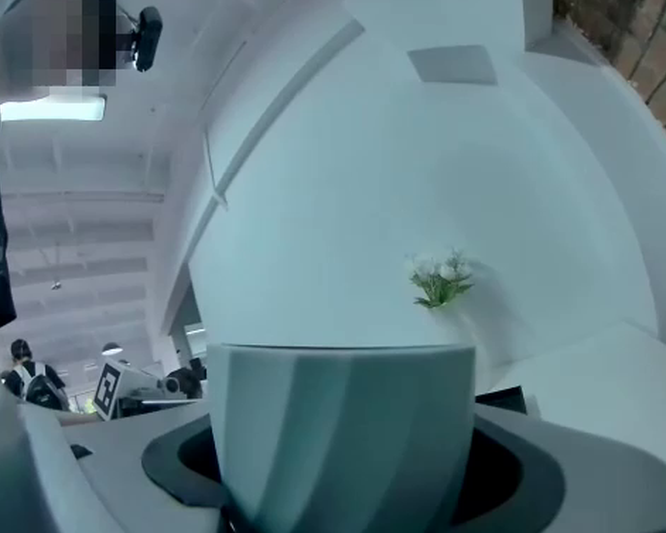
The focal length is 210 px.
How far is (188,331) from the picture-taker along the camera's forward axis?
4620mm

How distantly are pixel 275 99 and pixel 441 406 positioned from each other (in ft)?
4.227

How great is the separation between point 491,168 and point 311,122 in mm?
739

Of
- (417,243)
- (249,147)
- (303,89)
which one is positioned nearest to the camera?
(417,243)

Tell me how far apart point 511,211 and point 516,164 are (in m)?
0.125

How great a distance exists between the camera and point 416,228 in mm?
599

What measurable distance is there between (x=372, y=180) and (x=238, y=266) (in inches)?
37.88

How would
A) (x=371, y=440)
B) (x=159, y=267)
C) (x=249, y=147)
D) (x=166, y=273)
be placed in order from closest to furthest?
(x=371, y=440) → (x=249, y=147) → (x=166, y=273) → (x=159, y=267)

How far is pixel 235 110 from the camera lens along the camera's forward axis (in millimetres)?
1194

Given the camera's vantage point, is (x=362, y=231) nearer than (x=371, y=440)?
No

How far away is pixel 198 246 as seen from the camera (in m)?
1.739

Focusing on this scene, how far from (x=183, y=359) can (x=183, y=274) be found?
3507mm

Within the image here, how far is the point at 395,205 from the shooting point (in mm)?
639

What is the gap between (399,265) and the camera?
63.5cm

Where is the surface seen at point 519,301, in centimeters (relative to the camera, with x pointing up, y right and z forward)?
(-8.0, 46.8, 42.2)

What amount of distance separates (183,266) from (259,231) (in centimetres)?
149.1

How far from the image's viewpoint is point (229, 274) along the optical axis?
1.350 metres

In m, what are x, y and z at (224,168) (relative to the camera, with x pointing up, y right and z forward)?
(0.630, -0.695, 1.251)

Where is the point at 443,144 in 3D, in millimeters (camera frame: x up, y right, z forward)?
(358, 311, 535)

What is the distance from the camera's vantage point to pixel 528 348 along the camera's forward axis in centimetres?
40.0

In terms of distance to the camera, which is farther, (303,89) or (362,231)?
(303,89)

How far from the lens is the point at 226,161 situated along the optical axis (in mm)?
1232

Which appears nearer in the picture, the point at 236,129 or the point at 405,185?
the point at 405,185
